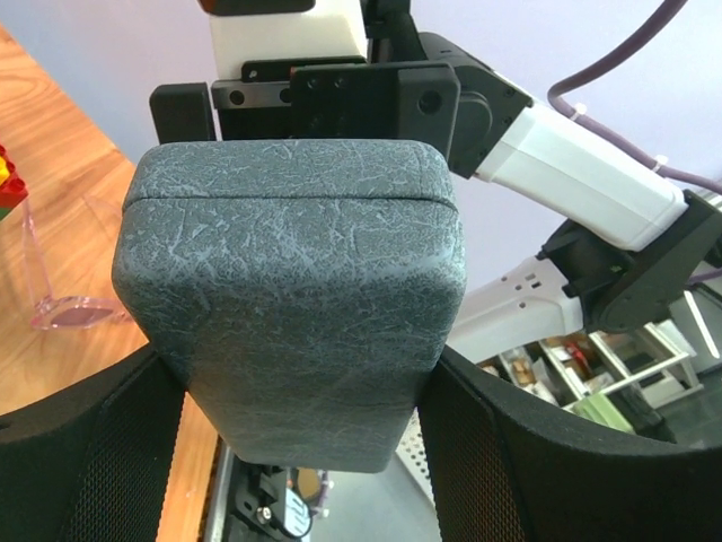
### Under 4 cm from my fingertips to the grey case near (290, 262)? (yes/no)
No.

